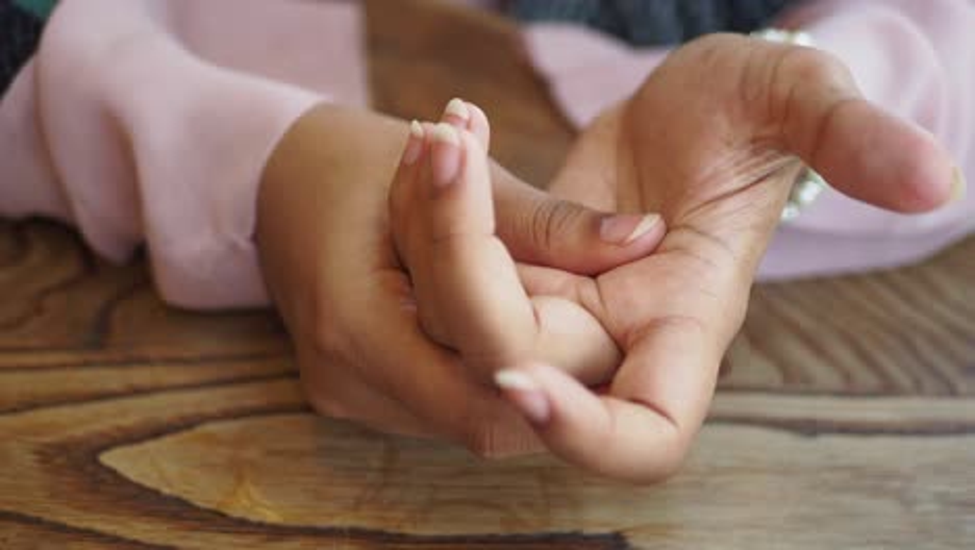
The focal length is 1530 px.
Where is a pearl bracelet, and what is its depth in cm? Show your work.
Location: (807, 173)
Endpoints: (784, 30), (796, 217)
Size in pixels = √((796 − 784)² + (217 − 30)²) = 187 px
Actual size ≈ 6.0 cm
Distance from the camera = focal length × actual size ÷ size in pixels = 1530 × 6.0 ÷ 187 = 49.1 cm
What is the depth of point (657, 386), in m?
0.344
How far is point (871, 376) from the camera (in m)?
0.439
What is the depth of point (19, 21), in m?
0.488
